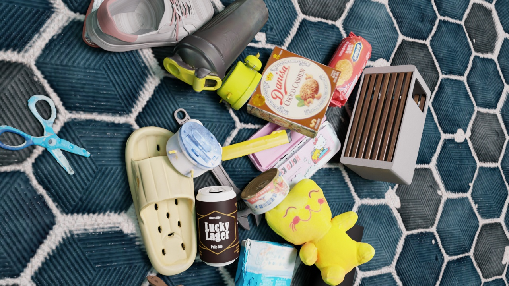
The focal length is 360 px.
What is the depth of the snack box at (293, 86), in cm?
71.9
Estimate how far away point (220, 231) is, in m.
0.612
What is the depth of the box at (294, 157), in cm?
76.1
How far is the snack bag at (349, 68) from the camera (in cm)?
80.6
